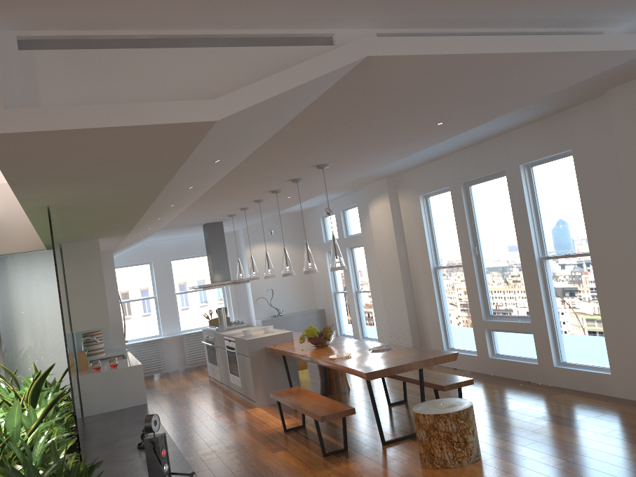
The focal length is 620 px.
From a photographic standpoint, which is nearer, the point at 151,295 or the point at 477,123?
the point at 477,123

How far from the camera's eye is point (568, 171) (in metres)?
6.12

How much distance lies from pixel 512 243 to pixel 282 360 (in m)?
3.11

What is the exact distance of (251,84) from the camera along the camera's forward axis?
2.61 m

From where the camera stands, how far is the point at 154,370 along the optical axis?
11.8 meters

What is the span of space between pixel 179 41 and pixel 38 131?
75cm

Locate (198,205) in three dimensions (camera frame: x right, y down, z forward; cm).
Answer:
(-144, -39, 742)

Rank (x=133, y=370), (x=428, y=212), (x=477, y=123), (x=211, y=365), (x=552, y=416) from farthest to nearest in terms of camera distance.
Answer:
(x=211, y=365)
(x=428, y=212)
(x=133, y=370)
(x=552, y=416)
(x=477, y=123)

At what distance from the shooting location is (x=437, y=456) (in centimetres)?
462

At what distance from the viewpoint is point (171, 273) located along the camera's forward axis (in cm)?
1217

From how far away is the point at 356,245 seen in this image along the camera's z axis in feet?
34.9

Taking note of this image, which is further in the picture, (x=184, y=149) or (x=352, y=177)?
(x=352, y=177)

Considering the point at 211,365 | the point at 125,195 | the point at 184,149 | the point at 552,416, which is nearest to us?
the point at 184,149

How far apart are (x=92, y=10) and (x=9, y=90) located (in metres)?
0.45

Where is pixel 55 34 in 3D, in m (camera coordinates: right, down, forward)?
(-1.05, -0.82, 2.47)

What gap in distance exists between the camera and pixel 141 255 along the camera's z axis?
472 inches

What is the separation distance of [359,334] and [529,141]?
5.42 metres

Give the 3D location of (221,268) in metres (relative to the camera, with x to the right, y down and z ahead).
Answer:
(-1.53, 0.47, 9.86)

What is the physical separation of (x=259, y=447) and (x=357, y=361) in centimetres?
128

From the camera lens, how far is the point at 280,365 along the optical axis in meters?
7.77

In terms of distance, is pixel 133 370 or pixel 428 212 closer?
pixel 133 370

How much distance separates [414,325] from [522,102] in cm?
512

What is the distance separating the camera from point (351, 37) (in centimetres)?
295
